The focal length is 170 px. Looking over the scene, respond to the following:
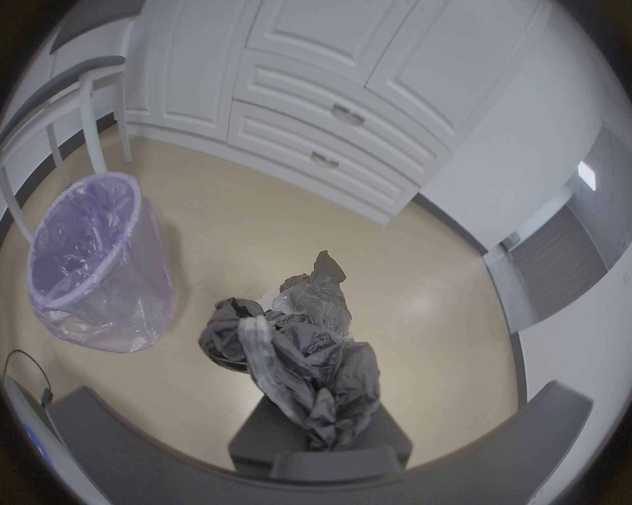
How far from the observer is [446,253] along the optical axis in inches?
39.56

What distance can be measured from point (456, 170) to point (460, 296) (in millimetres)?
888

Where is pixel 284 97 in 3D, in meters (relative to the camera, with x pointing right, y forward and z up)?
(-0.101, 0.426, 0.502)

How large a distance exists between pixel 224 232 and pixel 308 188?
1.351 ft

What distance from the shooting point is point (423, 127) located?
1.407 feet

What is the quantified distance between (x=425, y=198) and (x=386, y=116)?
3.263 feet

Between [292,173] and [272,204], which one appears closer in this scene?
[272,204]

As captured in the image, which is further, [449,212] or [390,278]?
[449,212]

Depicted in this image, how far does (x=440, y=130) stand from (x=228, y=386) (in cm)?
92.2

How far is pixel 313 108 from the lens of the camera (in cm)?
45.1

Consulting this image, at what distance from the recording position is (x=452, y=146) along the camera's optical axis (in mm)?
448

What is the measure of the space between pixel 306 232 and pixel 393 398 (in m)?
0.584

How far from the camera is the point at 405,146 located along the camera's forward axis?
495 mm

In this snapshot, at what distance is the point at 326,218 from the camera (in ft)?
2.178

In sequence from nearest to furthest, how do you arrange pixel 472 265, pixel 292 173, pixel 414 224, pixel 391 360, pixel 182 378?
1. pixel 182 378
2. pixel 391 360
3. pixel 292 173
4. pixel 414 224
5. pixel 472 265

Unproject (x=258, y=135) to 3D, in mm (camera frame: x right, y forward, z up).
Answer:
(-213, 545, 441)

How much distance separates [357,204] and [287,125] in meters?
0.430

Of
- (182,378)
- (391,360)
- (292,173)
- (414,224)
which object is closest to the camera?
(182,378)

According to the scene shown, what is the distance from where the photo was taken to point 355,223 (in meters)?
0.725

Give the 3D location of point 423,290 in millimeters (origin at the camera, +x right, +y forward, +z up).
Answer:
(479, 673, -166)

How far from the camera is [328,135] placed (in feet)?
1.705

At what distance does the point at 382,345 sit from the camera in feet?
1.490

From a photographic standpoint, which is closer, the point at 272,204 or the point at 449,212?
the point at 272,204
